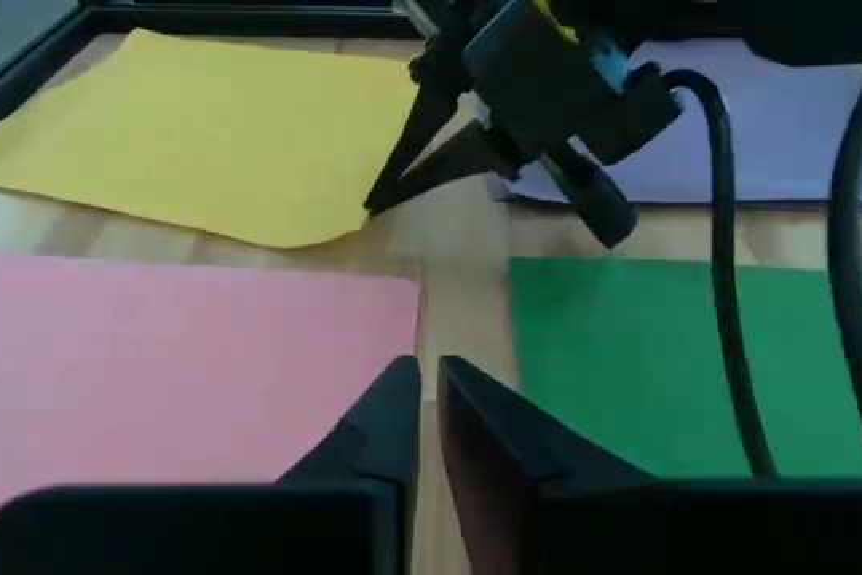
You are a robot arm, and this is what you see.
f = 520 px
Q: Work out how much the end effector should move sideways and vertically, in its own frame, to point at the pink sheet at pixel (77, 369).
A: left by 15.2 centimetres, down by 5.7 centimetres
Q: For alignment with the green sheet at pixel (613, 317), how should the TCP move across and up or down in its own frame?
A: right by 9.9 centimetres, down by 4.1 centimetres
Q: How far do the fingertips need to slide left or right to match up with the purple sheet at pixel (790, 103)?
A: right by 28.5 centimetres
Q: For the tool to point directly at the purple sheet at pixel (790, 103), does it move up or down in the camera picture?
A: up
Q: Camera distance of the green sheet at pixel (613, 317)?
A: 25.0 centimetres
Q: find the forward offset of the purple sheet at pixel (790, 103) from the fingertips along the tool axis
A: 30.6 centimetres
